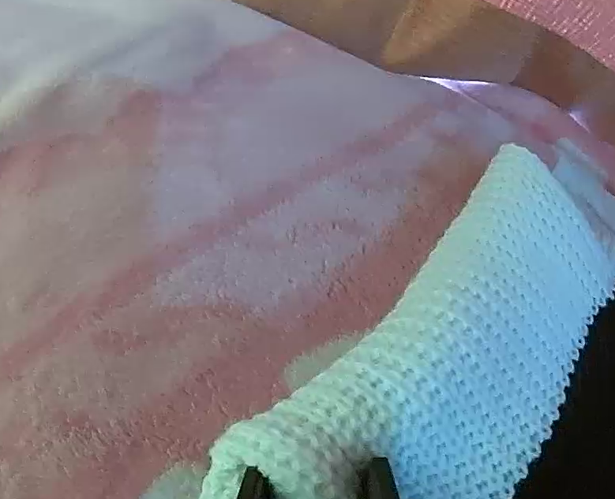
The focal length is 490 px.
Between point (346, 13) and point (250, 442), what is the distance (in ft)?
0.723

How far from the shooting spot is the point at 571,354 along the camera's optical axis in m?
0.148

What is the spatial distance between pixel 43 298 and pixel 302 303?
3.25 inches

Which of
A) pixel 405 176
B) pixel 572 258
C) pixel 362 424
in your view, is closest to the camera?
pixel 362 424

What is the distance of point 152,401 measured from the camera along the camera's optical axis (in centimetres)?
12.6

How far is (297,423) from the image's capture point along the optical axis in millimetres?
109

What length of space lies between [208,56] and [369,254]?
0.401 ft

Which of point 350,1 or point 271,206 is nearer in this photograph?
point 271,206

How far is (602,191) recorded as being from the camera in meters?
0.251

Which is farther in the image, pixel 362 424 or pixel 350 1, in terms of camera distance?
pixel 350 1

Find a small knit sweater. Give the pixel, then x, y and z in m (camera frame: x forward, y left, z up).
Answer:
(508, 344), at (0.135, -0.060, -0.026)

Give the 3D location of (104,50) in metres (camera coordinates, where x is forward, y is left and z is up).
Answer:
(0.204, 0.093, 0.099)

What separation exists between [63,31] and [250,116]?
0.377ft

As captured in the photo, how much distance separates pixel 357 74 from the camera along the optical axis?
0.236 metres

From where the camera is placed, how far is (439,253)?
0.512 ft

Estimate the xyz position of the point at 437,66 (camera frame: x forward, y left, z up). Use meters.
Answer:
(0.248, -0.069, 0.102)

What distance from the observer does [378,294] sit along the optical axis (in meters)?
0.167

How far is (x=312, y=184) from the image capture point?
0.188 meters
